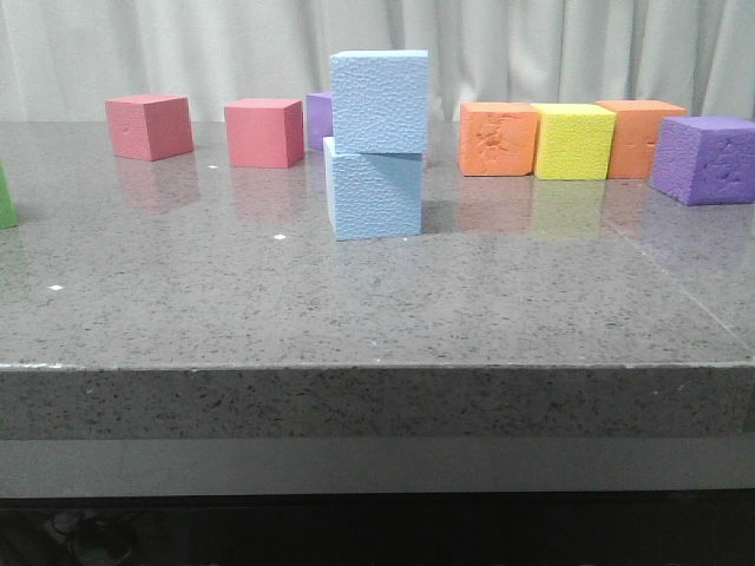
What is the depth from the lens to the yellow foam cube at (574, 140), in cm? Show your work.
Edges: (536, 140), (612, 140)
Real size ≈ 6.7 cm
Size in pixels = 612 − 536 = 76 px
Focal length ≈ 580 px
Depth = focal length × real size ÷ size in pixels = 580 × 6.7 ÷ 76 = 51.1 cm
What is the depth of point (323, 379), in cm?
25.8
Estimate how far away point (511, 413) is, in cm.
26.4
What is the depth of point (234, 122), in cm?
57.1
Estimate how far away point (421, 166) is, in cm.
38.2
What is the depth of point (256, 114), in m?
0.566
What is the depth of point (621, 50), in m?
0.819
